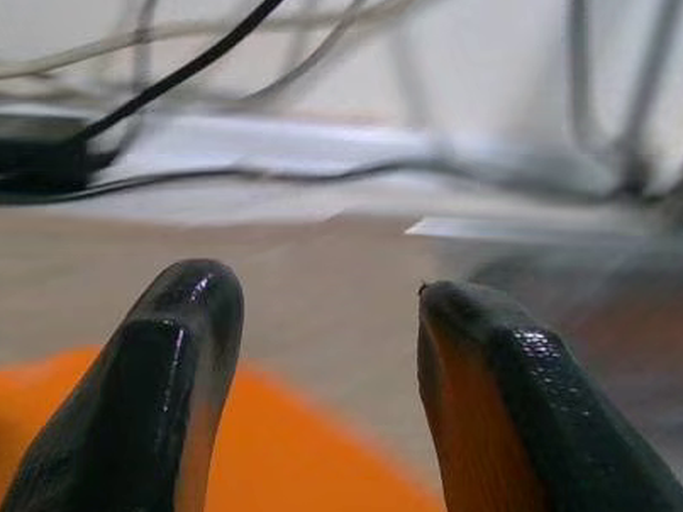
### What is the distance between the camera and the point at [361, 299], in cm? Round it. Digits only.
31

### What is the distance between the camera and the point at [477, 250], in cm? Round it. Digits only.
40

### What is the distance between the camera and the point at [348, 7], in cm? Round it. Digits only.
44

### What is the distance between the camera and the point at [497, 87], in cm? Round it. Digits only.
49

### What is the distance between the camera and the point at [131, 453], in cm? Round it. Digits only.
6

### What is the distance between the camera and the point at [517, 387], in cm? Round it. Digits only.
7

